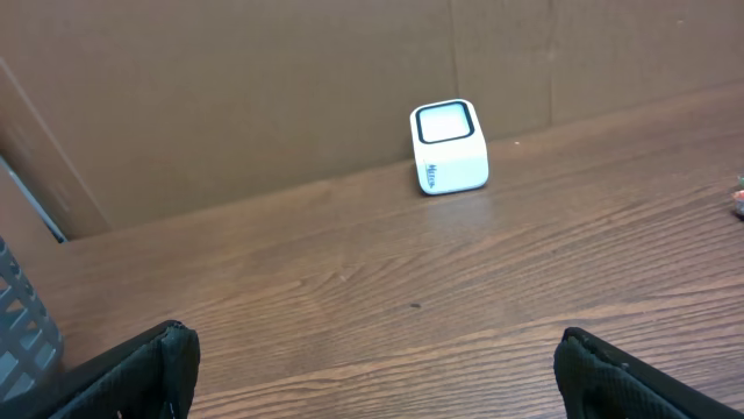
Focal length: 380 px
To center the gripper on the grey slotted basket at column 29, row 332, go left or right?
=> Left.
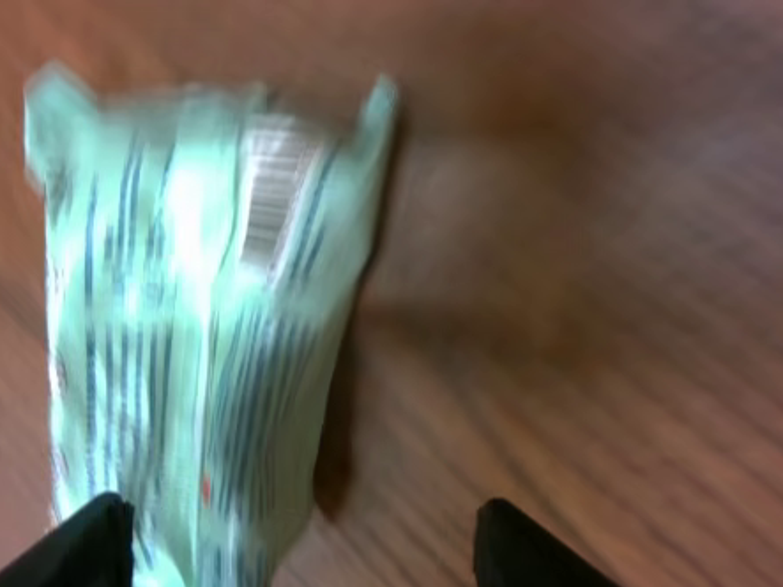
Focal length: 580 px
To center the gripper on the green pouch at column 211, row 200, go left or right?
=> Left.
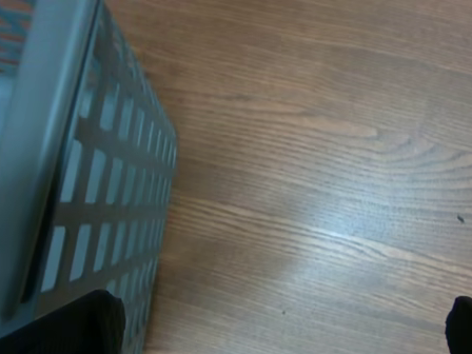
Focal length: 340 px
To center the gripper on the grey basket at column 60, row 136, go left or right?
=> Left.
